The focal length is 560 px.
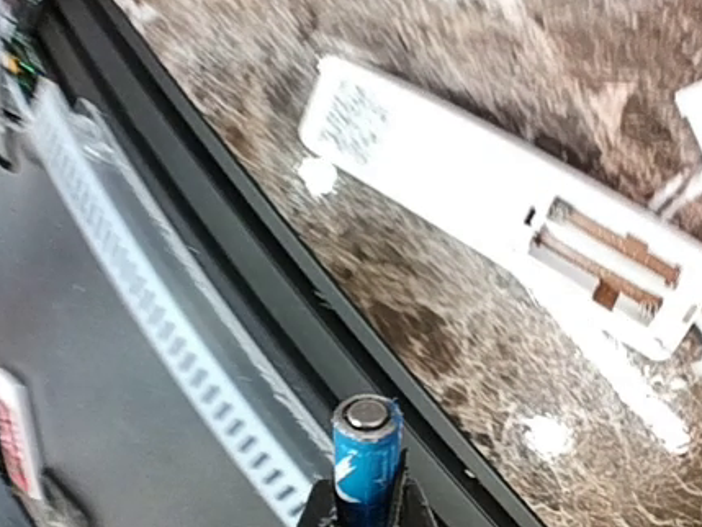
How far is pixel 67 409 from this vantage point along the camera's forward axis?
39.7cm

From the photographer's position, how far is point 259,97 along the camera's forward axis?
0.775ft

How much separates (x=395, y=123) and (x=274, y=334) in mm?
122

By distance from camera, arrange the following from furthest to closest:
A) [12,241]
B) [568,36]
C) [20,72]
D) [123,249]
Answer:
[12,241] → [20,72] → [123,249] → [568,36]

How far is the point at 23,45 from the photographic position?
0.344m

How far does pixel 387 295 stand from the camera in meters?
0.221

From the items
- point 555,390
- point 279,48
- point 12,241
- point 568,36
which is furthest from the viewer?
point 12,241

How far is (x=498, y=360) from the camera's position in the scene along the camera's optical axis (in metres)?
0.201

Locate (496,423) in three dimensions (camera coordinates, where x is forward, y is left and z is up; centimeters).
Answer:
(20.6, -5.6, -6.2)

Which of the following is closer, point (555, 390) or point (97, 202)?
point (555, 390)

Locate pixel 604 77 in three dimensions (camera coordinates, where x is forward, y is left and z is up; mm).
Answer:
(160, -82, 58)

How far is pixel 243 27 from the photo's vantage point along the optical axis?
0.234m

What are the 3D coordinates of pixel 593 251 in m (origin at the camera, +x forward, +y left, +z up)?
(0.164, -0.076, 0.003)

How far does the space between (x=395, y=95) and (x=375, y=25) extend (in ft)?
0.135

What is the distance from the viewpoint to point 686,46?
0.143 m

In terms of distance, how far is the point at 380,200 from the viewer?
21.4 cm

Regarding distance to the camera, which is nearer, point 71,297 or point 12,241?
point 71,297

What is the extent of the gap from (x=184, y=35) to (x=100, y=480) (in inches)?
13.32

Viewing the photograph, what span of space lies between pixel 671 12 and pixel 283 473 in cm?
26.2

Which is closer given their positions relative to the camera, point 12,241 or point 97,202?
point 97,202

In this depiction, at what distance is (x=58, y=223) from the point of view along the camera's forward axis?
348mm

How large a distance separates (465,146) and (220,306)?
15.3cm

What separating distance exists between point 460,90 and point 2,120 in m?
0.376
